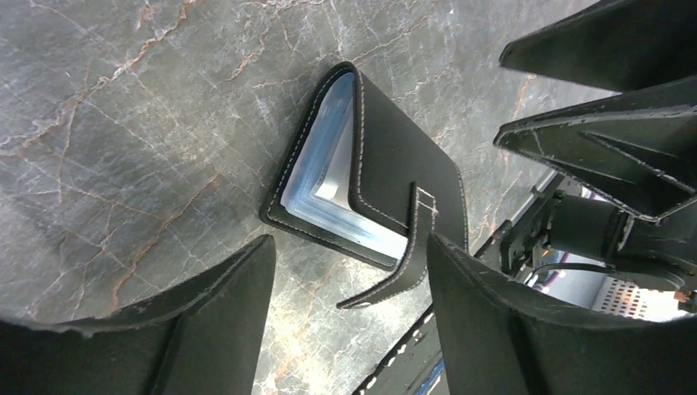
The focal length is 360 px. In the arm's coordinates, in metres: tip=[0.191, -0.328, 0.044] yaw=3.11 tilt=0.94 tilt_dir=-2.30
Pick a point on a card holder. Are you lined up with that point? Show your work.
Card holder: pixel (394, 157)
Where the gripper would land if lowered straight down: (307, 227)
Gap right in the image ≈ 0.029 m
Gap up in the image ≈ 0.034 m
Image right, in the arm's axes = (cos(yaw), sin(yaw)) = (cos(3.11), sin(3.11)) = (-1.000, 0.032)
Image up, in the arm's axes = (-sin(yaw), cos(yaw)) = (-0.032, -1.000)
Move = gap right × image right + gap up × image up = 0.029 × (-1.000, 0.032) + 0.034 × (-0.032, -1.000) = (-0.030, -0.033) m
Target = tip + move = (0.191, -0.328) + (-0.030, -0.033) = (0.161, -0.361) m
Length of the move = √((-0.030)² + (-0.033)²) = 0.045 m
Lined up (within 0.02 m)? 0.045 ≥ 0.02, so no
